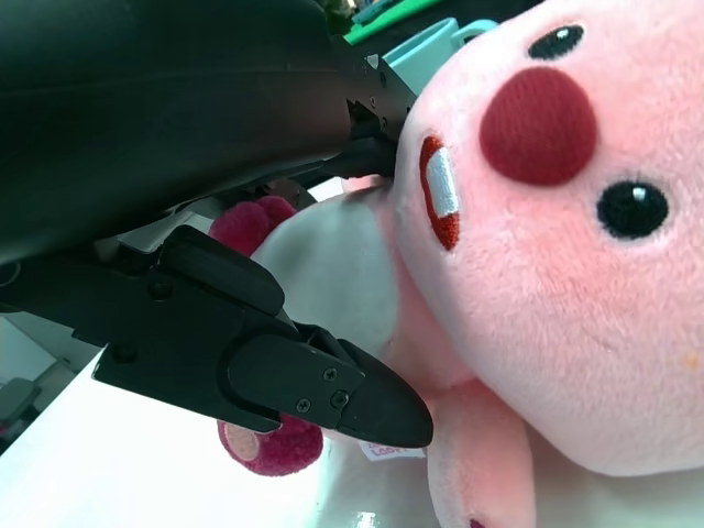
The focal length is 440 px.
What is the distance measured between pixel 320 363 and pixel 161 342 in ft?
0.10

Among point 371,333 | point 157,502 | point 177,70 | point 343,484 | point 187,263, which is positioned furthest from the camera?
point 157,502

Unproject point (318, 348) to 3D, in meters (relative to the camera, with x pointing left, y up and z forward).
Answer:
(0.009, -0.018, 0.095)

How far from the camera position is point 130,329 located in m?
0.07

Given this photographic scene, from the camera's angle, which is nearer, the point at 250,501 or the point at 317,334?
the point at 317,334

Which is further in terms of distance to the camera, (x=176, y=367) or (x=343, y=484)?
(x=343, y=484)

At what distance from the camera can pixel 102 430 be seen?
322mm

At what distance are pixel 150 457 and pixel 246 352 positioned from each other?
0.22 metres

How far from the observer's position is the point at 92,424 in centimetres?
34.4

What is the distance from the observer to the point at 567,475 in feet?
0.39

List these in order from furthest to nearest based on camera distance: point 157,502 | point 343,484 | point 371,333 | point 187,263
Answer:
1. point 157,502
2. point 343,484
3. point 371,333
4. point 187,263

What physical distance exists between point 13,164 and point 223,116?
27mm

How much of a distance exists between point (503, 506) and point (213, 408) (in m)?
0.07

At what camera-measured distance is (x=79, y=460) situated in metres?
0.31

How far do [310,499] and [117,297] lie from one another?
0.401ft

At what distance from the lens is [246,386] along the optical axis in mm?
85

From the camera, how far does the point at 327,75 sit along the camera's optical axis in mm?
81

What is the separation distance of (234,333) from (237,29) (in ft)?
0.17

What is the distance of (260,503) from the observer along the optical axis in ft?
0.57

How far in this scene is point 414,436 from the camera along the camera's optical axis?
0.10 meters

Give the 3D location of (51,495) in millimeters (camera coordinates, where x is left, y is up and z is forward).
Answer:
(204, -154, 287)

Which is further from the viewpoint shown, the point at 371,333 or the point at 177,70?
the point at 371,333

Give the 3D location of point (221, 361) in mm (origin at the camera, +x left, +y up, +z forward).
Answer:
(26, -18, 82)
